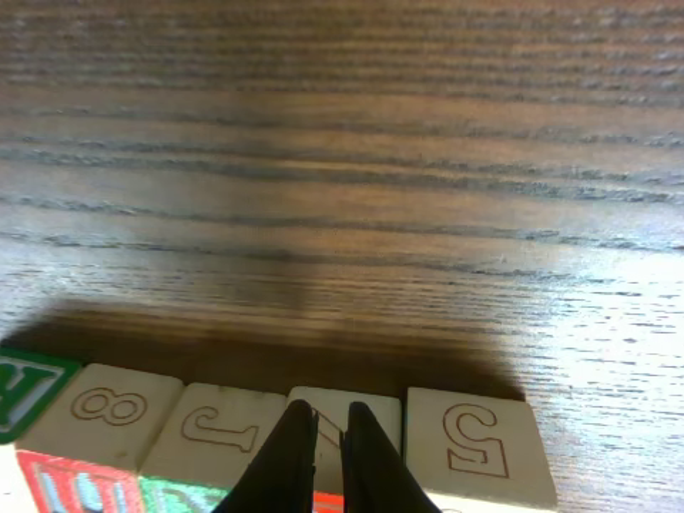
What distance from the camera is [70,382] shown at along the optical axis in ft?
0.406

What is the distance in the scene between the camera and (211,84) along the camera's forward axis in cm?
9.0

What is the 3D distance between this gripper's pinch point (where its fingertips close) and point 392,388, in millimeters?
31

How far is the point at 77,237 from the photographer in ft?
0.365

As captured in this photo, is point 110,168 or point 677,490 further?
point 677,490

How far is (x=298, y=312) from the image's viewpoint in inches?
4.44

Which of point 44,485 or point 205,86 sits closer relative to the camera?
point 205,86

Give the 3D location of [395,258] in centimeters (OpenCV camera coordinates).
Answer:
(1.2, 0.0, 10.3)

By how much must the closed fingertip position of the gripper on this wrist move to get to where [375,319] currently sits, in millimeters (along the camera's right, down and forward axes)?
(11, -19, 16)

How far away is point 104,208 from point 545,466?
0.114 meters

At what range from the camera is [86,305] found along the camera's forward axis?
0.397 feet

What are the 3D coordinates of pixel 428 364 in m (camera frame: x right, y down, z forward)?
(0.021, 0.027, 0.115)

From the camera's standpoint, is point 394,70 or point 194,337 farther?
point 194,337

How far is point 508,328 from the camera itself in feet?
0.353

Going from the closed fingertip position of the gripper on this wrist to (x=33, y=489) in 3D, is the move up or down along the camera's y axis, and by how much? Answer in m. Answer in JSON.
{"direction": "down", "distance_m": 0.024}

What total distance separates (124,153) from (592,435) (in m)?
0.132

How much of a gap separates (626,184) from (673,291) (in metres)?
0.027

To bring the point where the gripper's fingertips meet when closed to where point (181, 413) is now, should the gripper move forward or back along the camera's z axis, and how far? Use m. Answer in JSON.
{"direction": "forward", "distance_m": 0.023}

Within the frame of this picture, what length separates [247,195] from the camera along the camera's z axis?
0.100m

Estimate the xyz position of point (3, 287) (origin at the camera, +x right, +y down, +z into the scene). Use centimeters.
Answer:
(-9.2, 0.8, 12.2)

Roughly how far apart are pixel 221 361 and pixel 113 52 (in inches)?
3.07

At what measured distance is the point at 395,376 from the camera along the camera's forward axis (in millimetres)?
119

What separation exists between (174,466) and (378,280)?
0.209 ft

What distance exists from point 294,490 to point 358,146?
0.062m

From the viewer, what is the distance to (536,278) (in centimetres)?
10.1
